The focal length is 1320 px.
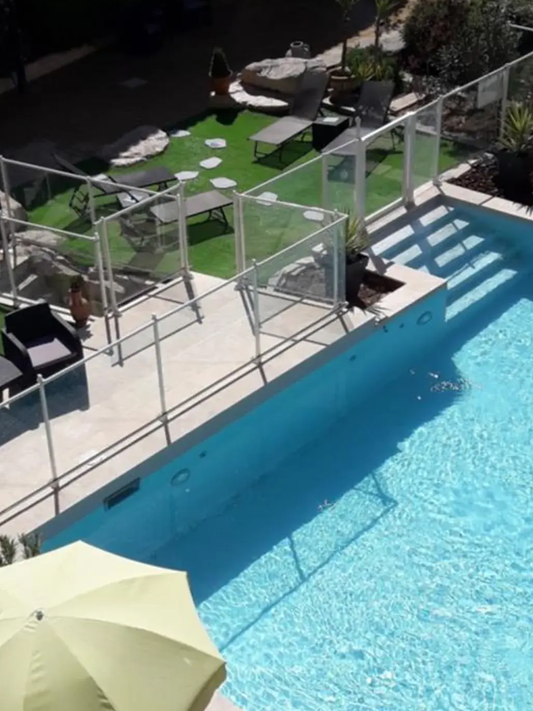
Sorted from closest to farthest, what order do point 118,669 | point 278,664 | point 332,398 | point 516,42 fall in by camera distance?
point 118,669 → point 278,664 → point 332,398 → point 516,42

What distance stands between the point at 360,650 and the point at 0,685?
465cm

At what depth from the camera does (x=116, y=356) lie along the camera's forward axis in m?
12.7

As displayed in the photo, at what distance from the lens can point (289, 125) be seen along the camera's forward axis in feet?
62.4

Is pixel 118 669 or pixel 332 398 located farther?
pixel 332 398

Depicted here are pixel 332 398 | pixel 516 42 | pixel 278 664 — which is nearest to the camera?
pixel 278 664

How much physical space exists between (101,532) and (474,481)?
3.87m

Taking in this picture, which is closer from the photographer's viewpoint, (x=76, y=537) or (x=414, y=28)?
(x=76, y=537)

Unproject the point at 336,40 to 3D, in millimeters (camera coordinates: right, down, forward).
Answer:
(1221, -5535, 23211)

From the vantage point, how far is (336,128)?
61.6 ft

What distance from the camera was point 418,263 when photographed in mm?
16787

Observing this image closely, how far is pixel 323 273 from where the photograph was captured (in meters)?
14.5

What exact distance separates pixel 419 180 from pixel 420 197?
0.22m

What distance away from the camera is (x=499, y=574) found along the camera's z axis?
40.7 feet

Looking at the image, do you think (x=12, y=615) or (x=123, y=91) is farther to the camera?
(x=123, y=91)

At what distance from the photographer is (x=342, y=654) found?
1160 centimetres

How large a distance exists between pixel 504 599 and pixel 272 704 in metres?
2.44

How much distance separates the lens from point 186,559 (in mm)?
12820

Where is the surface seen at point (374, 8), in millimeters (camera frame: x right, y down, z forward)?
(1999, -6425, 24508)

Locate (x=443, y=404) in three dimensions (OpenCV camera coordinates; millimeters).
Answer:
(1982, 553, 14840)

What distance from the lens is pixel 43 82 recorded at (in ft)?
72.7

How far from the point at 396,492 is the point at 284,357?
6.21 feet

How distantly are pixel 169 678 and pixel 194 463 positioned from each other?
5395mm
